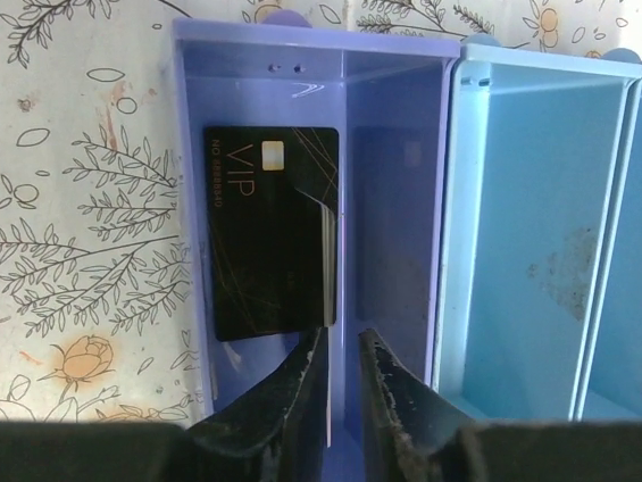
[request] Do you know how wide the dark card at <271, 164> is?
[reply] Approximately 5 centimetres.
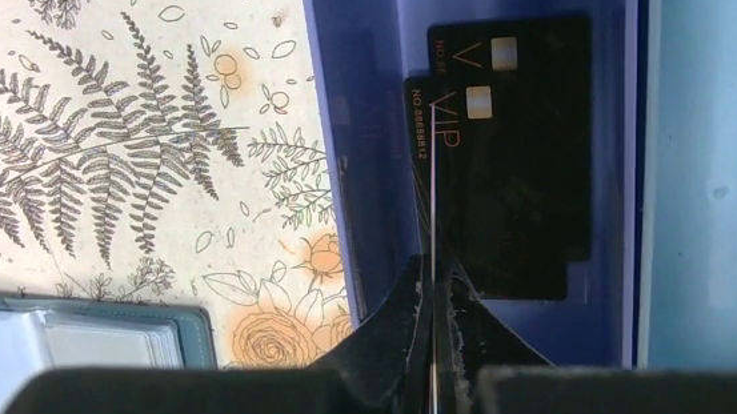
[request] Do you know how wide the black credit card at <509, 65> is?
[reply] Approximately 5 centimetres.
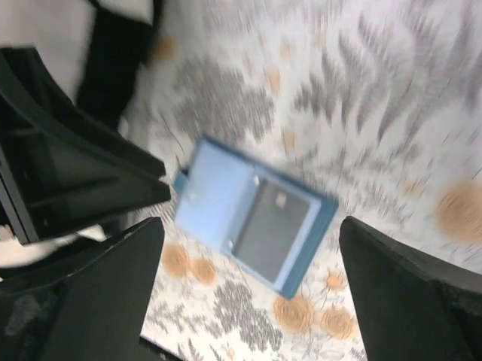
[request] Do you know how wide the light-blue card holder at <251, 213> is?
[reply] Approximately 10 centimetres.
